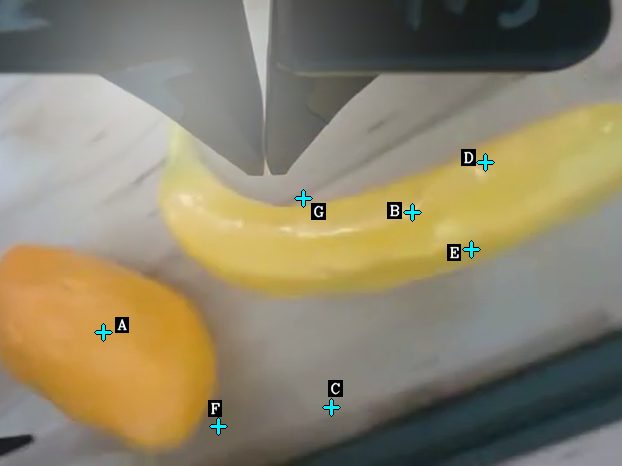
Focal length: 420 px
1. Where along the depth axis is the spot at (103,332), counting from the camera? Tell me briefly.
Somewhere near 14.5 cm.
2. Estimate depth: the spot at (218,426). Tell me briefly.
About 18.1 cm.
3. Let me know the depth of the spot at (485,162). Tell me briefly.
The camera is 12.7 cm from the spot at (485,162).
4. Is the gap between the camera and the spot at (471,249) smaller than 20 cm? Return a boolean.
True
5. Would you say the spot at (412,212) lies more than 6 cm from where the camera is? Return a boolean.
True
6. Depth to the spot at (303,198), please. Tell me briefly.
The spot at (303,198) sits about 18.3 cm away.
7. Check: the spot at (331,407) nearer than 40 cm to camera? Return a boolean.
True
